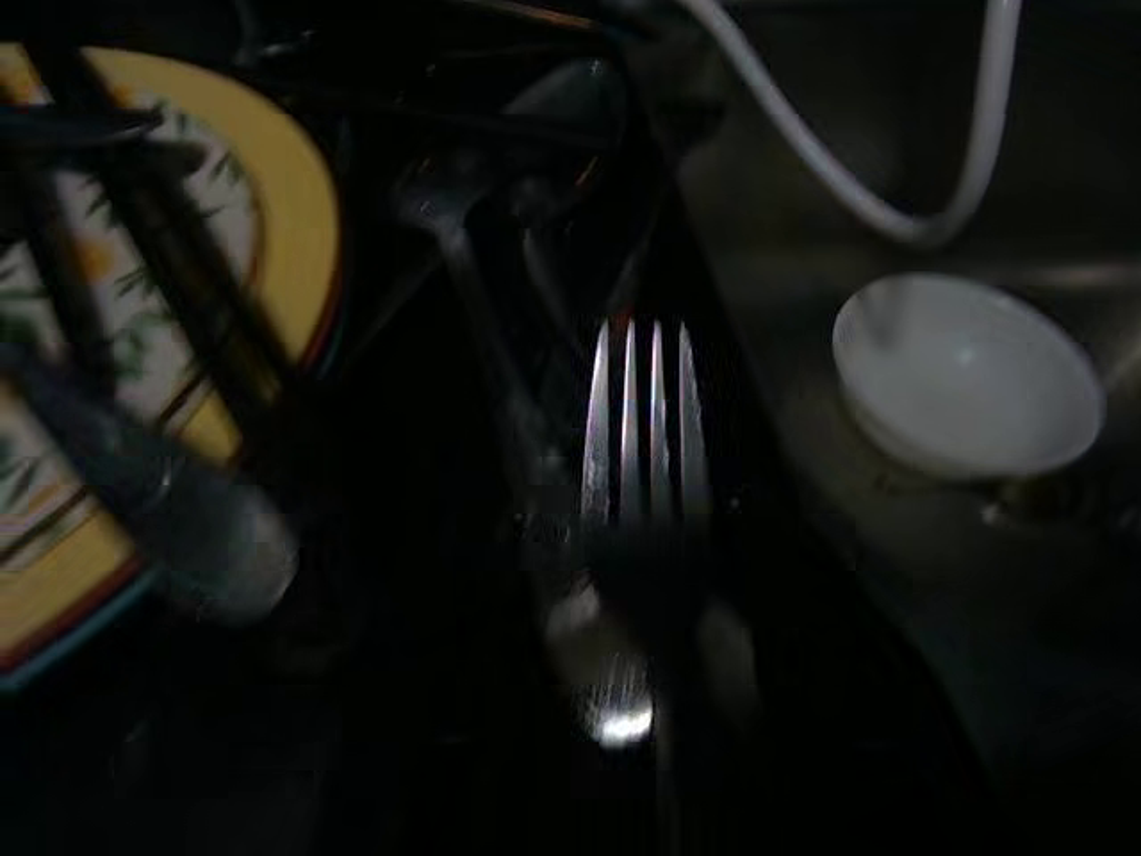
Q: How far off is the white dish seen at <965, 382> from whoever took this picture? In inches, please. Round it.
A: 17
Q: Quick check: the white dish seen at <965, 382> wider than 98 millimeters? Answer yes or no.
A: Yes
